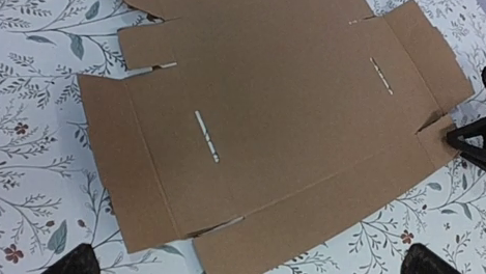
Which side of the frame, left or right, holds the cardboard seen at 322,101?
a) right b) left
a

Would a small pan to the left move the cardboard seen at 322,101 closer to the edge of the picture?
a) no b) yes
b

